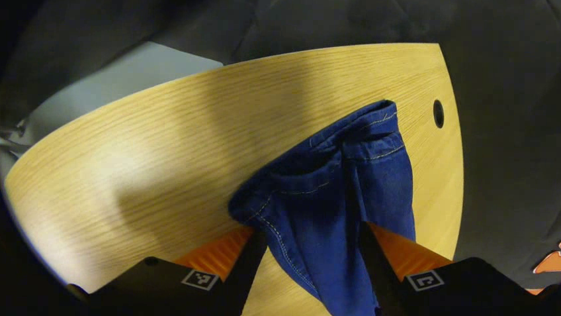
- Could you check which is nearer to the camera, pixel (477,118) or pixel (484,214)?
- Pixel (477,118)
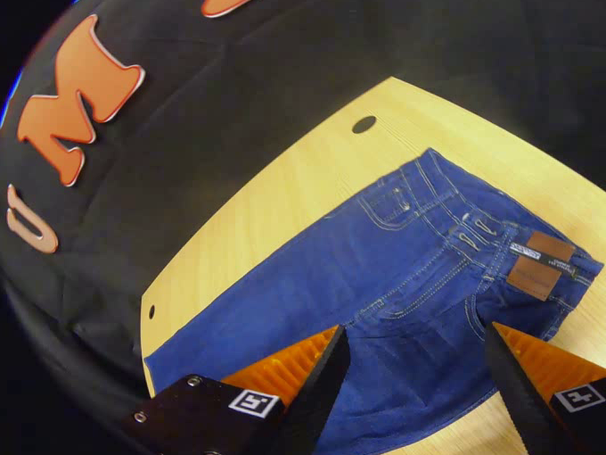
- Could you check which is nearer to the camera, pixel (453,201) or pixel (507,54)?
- Pixel (453,201)
